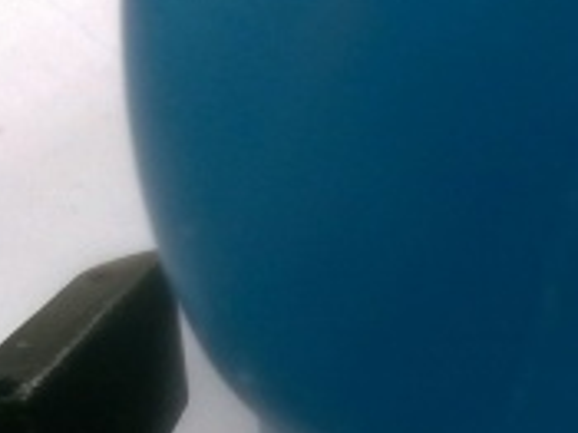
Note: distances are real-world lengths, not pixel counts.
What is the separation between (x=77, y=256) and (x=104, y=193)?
0.84 inches

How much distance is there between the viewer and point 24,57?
9.74 inches

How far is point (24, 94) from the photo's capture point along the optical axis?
0.239m

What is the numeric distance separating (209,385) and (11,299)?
0.059 m

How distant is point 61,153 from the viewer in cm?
22.7

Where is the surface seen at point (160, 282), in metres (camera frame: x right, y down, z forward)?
(-0.017, 0.009, 0.100)

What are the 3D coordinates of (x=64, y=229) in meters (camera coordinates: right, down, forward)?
(-0.062, 0.004, 0.213)

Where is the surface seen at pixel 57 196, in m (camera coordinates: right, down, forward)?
(-0.066, -0.005, 0.219)

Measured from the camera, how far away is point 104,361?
0.276 ft

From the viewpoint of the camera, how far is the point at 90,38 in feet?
0.824

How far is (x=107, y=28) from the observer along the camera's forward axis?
25.4 cm

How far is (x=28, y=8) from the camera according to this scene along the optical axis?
259 mm

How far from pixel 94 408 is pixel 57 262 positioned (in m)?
0.133

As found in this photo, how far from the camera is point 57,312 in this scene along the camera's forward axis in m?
0.088

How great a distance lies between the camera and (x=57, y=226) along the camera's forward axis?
8.39 inches
